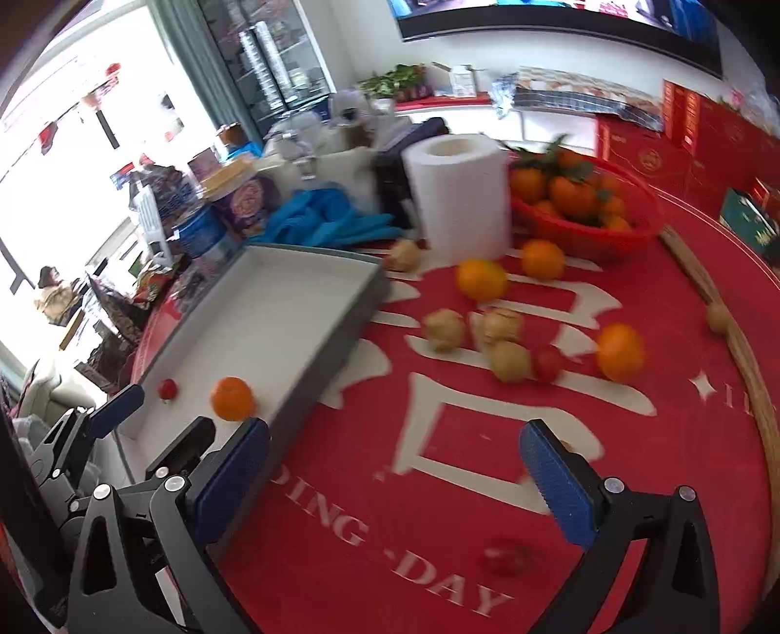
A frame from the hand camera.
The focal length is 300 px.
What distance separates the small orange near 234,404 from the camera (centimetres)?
approximately 19.6 centimetres

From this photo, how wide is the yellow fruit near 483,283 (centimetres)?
approximately 3.8 centimetres

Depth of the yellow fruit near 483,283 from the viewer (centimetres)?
approximately 20.6 centimetres

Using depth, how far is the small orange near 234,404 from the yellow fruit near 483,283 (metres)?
approximately 0.202 metres

